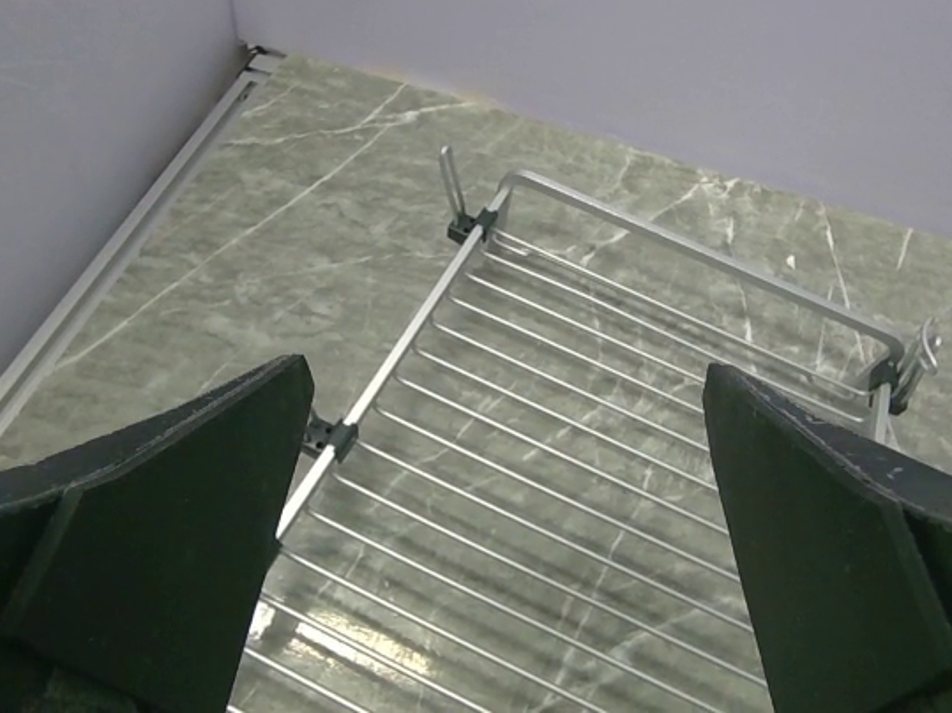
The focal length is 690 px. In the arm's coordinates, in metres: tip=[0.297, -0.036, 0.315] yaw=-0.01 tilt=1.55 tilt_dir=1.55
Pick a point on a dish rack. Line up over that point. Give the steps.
Dish rack: at (513, 546)
Where the gripper would land: (410, 652)
Gap right in the image ≈ 0.056 m
Gap up in the image ≈ 0.062 m
Image right, in the arm's axes = (cos(yaw), sin(yaw)) = (cos(-0.01), sin(-0.01)) = (1.000, -0.010)
Image up, in the arm's axes = (-sin(yaw), cos(yaw)) = (0.010, 1.000)
Move = gap right × image right + gap up × image up = 0.056 × (1.000, -0.010) + 0.062 × (0.010, 1.000) = (0.057, 0.061) m
New position = tip + move = (0.297, -0.036) + (0.057, 0.061) = (0.354, 0.025) m
Distance to move = √(0.057² + 0.061²) = 0.083 m
Already lined up (within 0.02 m)? 0.083 ≥ 0.02, so no
